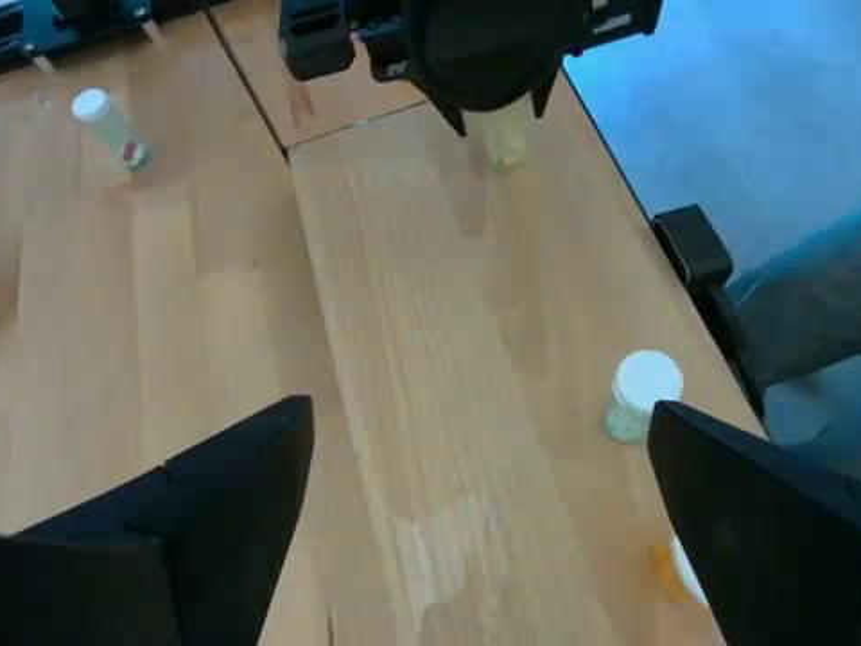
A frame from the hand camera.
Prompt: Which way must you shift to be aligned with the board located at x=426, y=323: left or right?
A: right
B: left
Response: B

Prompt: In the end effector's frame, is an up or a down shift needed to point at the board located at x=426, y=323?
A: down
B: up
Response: A

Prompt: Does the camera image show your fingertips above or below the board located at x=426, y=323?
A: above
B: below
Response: B

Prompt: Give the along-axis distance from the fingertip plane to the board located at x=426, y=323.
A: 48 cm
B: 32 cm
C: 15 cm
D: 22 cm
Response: D

